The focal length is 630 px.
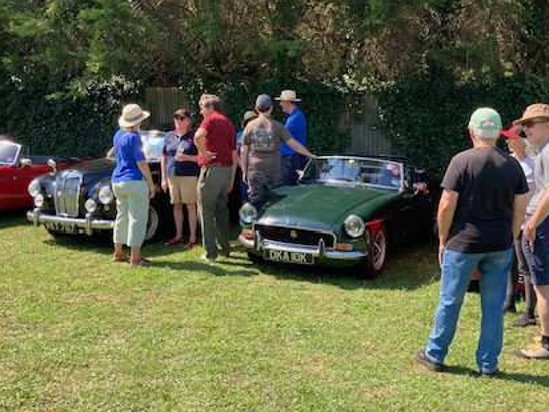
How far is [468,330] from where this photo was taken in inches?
217

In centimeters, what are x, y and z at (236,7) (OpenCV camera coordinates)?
(-73, -380, 1185)

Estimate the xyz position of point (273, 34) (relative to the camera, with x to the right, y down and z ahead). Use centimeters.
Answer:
(-1, -316, 1138)

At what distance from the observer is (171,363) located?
476 centimetres

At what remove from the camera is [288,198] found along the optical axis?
7.68 meters

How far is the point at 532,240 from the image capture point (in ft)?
15.7

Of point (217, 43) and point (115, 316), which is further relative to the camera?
point (217, 43)

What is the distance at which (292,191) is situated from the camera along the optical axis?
7.95m

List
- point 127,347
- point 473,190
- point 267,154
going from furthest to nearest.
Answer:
1. point 267,154
2. point 127,347
3. point 473,190

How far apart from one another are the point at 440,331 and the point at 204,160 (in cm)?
397

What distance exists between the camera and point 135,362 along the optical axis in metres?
4.79

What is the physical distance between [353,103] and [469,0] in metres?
2.72

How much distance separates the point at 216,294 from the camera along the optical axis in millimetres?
6477

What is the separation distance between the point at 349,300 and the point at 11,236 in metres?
5.46

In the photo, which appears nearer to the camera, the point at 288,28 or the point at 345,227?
the point at 345,227

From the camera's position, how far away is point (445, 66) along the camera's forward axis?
408 inches

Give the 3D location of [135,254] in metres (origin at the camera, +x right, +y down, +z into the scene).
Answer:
(-1.66, 0.57, 7.54)

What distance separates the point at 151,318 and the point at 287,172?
3714 millimetres

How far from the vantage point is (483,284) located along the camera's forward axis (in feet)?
14.8

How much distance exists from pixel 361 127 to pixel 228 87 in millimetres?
2885

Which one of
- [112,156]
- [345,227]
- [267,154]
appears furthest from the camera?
[112,156]

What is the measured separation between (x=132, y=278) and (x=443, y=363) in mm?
3742

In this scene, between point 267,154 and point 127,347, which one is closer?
point 127,347
